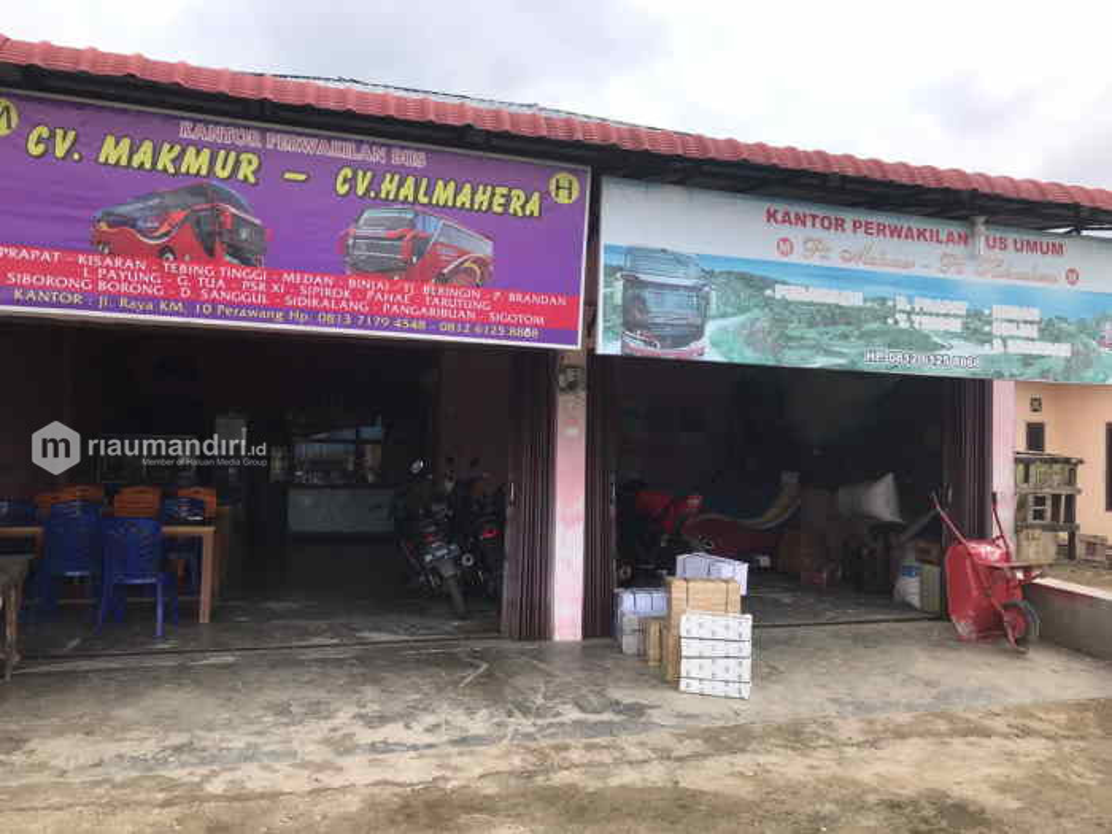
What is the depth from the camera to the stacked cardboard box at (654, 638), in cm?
612.5
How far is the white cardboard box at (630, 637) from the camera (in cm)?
638.7
